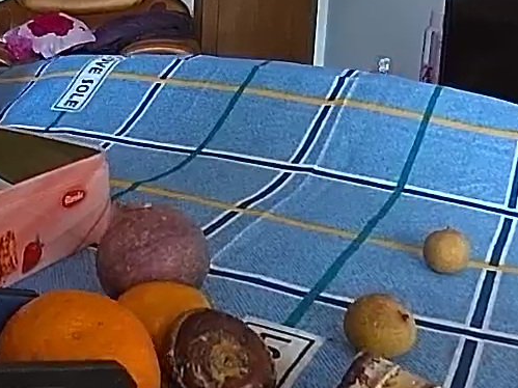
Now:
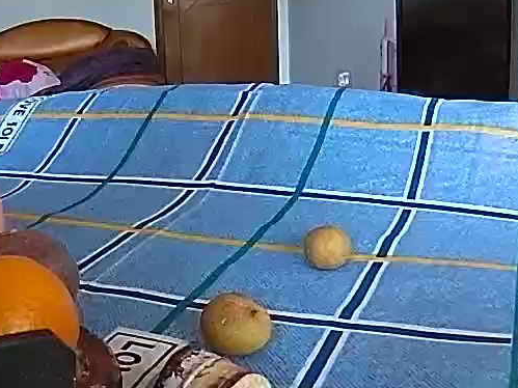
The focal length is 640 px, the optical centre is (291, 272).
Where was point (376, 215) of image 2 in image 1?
[479, 220]
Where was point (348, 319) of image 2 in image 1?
[478, 328]
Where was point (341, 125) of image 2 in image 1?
[440, 123]
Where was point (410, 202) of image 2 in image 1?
[511, 211]
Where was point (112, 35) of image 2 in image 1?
out of view
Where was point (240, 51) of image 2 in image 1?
[277, 25]
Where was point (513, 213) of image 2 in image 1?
out of view
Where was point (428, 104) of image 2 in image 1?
out of view
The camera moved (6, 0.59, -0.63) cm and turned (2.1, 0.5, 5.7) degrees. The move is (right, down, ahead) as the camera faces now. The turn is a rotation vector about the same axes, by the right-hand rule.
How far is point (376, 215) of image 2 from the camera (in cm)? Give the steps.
Match in image 1: (479, 220)
Lens distortion: too large to triangulate
Estimated depth: about 40.6 cm
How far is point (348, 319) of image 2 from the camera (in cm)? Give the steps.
Match in image 1: (478, 328)
Lens distortion: too large to triangulate
Estimated depth: about 28.7 cm
